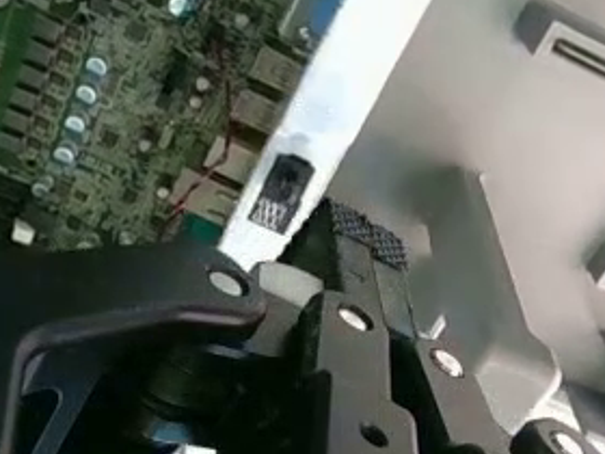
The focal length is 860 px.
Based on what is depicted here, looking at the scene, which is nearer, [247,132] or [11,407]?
[11,407]

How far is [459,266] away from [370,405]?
0.218 m

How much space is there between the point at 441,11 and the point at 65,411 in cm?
28.0

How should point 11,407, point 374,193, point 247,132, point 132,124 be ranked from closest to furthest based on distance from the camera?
point 11,407, point 247,132, point 132,124, point 374,193

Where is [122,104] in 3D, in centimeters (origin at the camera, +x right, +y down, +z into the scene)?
(-7.3, -4.9, 35.2)

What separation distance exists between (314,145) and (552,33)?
0.164 m

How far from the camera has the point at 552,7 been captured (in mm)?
341

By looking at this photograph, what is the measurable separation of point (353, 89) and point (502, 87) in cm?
18.3

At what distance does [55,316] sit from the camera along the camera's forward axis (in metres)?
0.092

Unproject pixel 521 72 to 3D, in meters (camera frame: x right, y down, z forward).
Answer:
(0.089, -0.062, 0.353)

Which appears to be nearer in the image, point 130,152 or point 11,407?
point 11,407

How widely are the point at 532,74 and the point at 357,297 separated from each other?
0.794 ft

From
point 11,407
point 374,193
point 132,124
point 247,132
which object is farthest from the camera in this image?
point 374,193

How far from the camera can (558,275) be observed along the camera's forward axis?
0.395 meters

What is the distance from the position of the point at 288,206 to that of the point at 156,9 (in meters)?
0.161

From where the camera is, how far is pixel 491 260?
1.000 ft

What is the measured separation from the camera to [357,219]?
0.171 meters

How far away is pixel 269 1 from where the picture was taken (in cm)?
33.2

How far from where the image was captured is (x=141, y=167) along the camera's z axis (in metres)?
0.364

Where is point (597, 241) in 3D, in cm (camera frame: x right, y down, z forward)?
(13.3, 0.7, 38.7)

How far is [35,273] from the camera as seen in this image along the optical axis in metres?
0.098

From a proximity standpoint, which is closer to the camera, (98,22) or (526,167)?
(98,22)

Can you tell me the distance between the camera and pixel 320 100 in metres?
0.190
